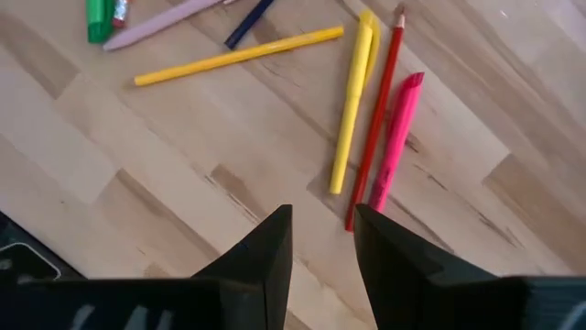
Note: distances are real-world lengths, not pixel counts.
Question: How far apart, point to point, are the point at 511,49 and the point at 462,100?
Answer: 5.2 cm

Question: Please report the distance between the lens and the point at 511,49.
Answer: 22.5 cm

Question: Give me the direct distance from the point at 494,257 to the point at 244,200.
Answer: 21.5 cm

